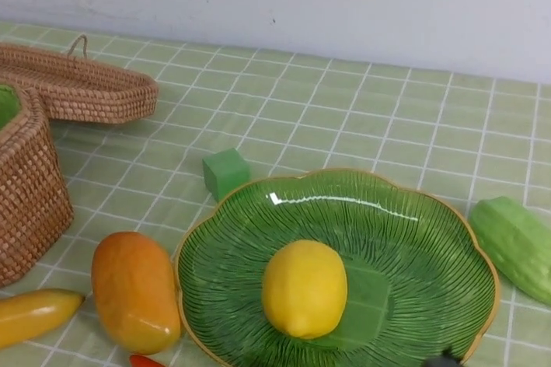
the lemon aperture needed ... 65 millimeters
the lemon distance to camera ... 529 millimeters
